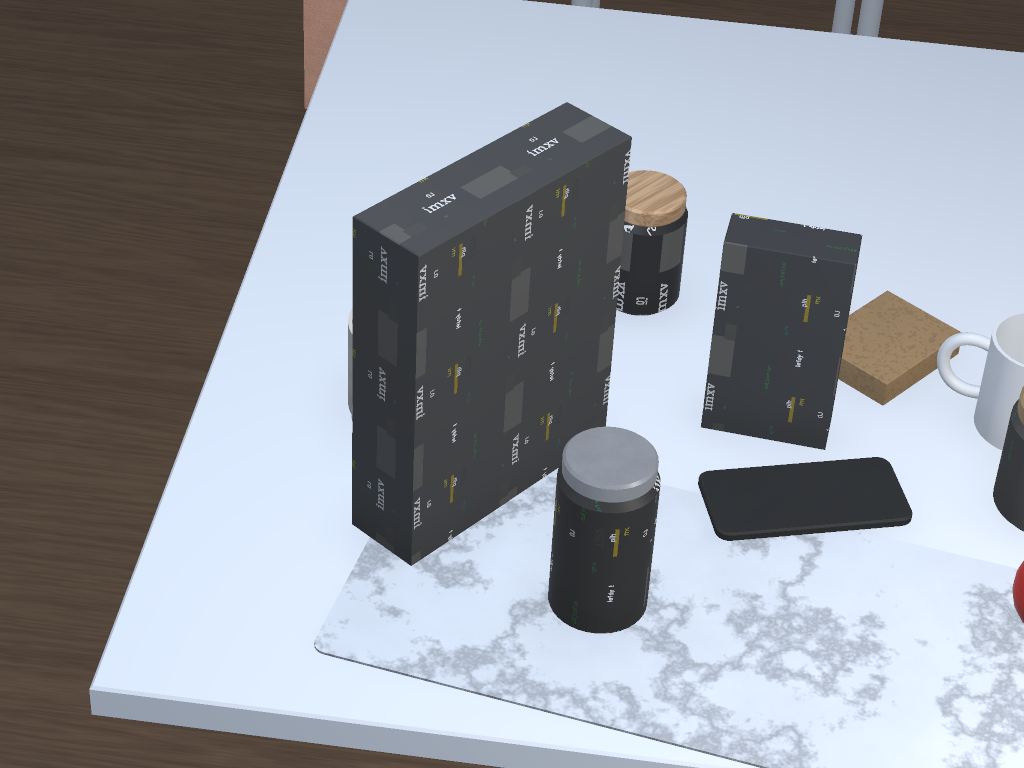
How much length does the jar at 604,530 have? about 0.15 meters
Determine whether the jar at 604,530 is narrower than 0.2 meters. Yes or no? yes
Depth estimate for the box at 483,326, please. about 1.58 meters
